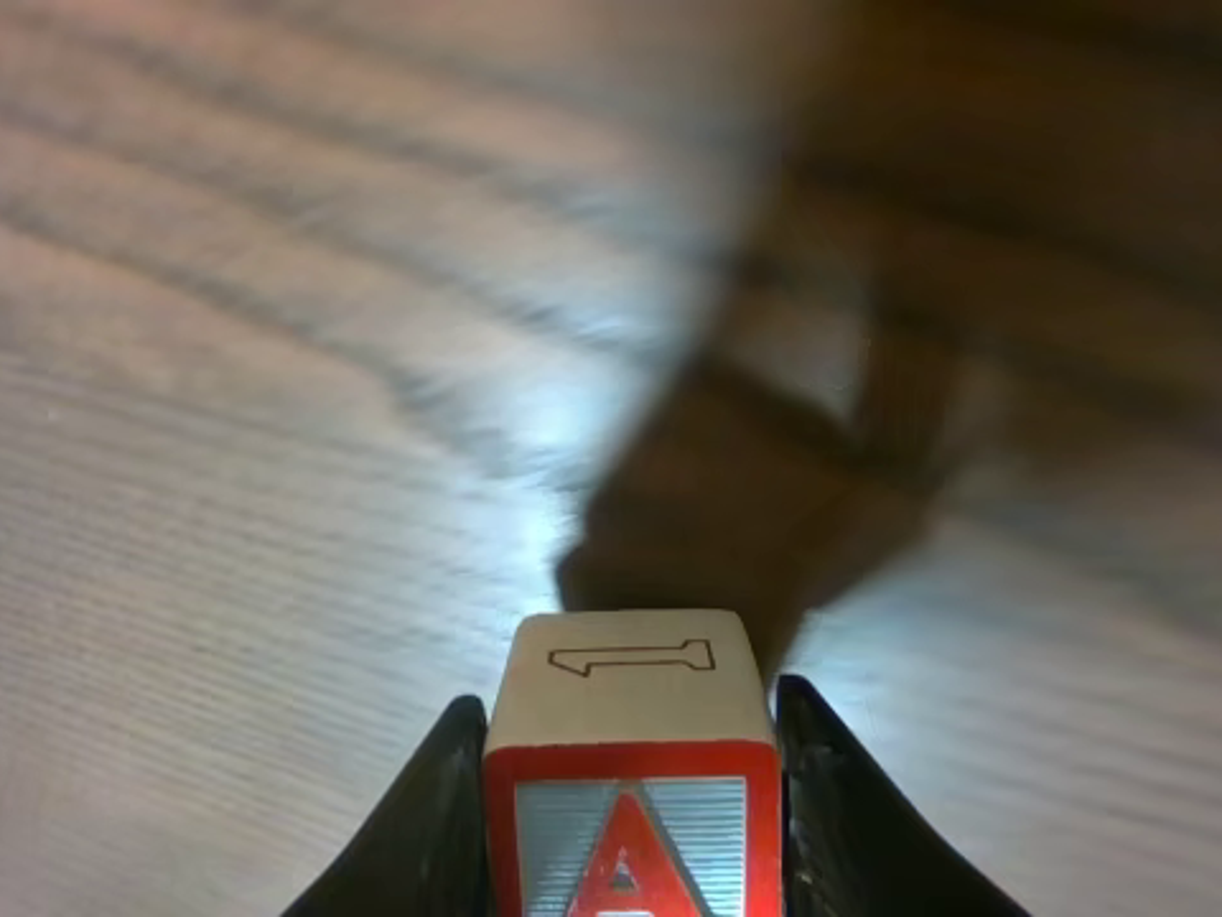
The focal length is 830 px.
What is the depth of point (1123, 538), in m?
0.09
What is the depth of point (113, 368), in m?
0.12
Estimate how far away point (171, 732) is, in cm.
15.8
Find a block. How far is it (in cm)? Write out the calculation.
Pixel: (632, 767)
Edges: (484, 764), (780, 764)
Size in the image = 780 − 484 = 296 px
Real size ≈ 2.9 cm
Distance = focal length × real size / size in the image = 830 × 2.9 / 296 = 8.1 cm
